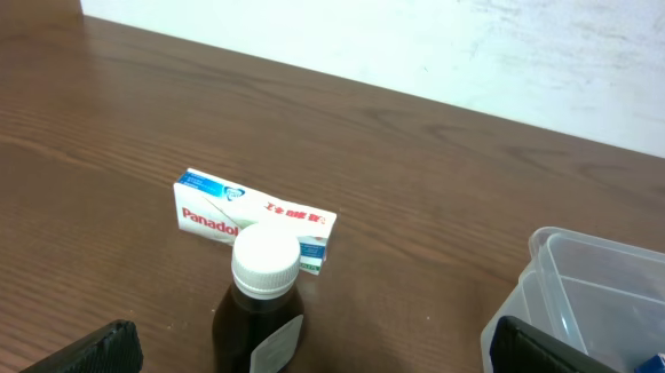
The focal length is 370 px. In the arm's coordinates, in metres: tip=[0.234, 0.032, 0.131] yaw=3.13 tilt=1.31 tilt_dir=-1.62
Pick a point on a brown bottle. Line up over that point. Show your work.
Brown bottle: at (259, 332)
Spot straight below the gripper: below the picture
Gap right in the picture: about -0.010 m
Gap up in the picture: about 0.045 m
Picture right, in the arm's axes = (cos(yaw), sin(yaw)) = (cos(3.13), sin(3.13)) = (-1.000, 0.012)
Picture up, in the arm's axes = (-sin(yaw), cos(yaw)) = (-0.012, -1.000)
Move = gap right * picture right + gap up * picture up = -0.010 * (-1.000, 0.012) + 0.045 * (-0.012, -1.000) = (0.009, -0.045) m
Goal = tip + move = (0.234, 0.032) + (0.009, -0.045) = (0.243, -0.013) m
Length of the move = sqrt(0.009^2 + (-0.045)^2) = 0.046 m
Lined up already (within 0.02 m)? 0.046 >= 0.02, so no
